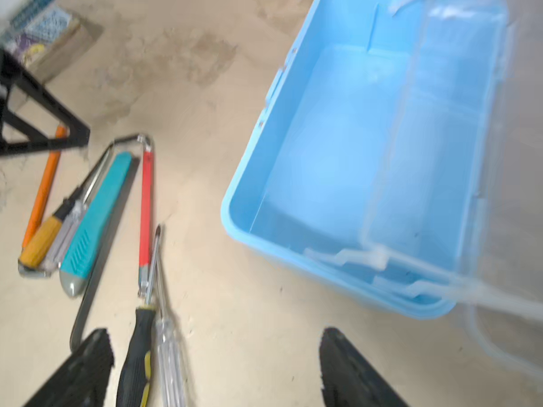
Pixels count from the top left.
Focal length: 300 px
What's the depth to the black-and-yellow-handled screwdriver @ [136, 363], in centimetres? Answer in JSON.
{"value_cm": 24.3}

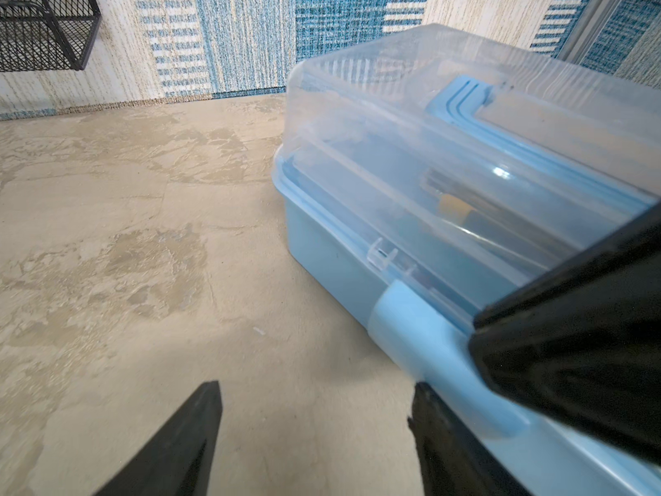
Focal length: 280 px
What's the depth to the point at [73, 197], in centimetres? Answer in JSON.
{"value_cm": 23.9}

